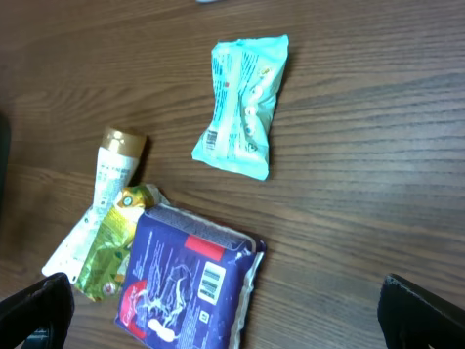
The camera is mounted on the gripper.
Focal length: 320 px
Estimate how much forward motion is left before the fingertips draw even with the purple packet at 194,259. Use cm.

The purple packet at 194,259: 15.0cm.

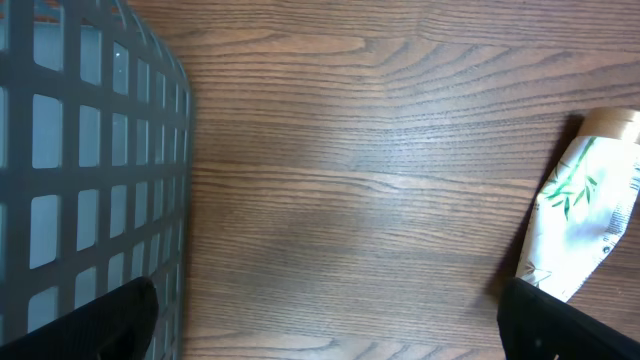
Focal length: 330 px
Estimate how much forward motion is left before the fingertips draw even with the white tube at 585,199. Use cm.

The white tube at 585,199: 16.3cm.

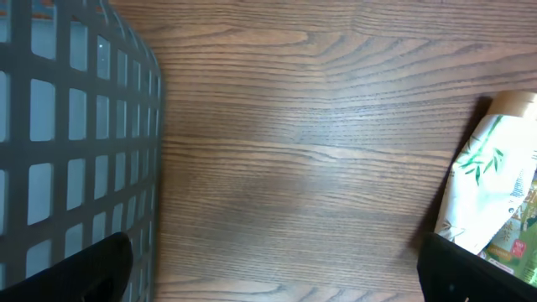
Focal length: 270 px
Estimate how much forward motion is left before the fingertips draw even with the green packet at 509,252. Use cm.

The green packet at 509,252: 12.5cm.

